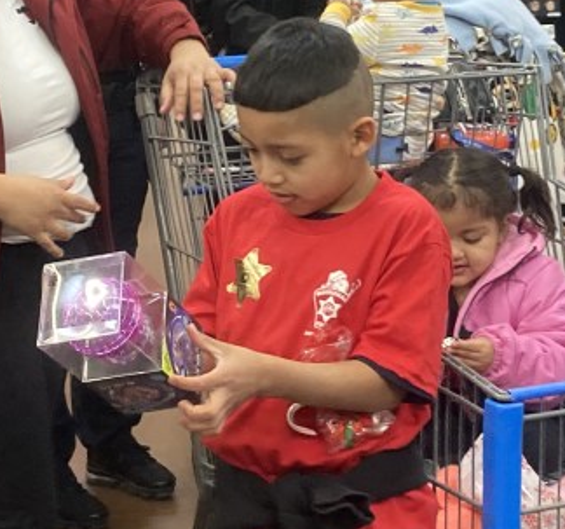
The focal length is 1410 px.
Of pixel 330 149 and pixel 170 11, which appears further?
pixel 170 11

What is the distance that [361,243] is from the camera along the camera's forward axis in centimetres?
178

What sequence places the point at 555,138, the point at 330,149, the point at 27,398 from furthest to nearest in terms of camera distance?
the point at 555,138, the point at 27,398, the point at 330,149

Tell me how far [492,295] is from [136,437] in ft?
6.66

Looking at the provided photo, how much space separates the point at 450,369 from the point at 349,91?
0.56 meters

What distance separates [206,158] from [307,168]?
2.60ft

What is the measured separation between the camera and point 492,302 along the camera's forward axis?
249 cm

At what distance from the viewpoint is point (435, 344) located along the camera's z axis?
1810 mm

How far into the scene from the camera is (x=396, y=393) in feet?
5.82

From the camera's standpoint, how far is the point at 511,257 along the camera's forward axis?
248 cm

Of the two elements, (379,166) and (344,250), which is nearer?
(344,250)

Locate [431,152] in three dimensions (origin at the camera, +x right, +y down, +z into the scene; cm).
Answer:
(27, -21, 259)

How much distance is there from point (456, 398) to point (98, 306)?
56 cm

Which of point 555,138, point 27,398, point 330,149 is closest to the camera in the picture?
point 330,149

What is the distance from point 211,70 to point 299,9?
57.6 inches

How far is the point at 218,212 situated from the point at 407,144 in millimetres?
878

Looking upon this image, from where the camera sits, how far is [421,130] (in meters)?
2.69

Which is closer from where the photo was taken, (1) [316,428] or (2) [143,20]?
(1) [316,428]

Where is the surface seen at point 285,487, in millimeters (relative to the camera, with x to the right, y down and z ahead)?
(3, 280, 1785)

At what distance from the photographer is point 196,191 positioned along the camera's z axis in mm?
2541

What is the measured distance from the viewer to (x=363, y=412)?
70.3 inches

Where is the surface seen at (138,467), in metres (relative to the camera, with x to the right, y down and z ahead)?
(-0.39, 0.55, 3.85)

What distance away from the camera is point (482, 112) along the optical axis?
2841mm
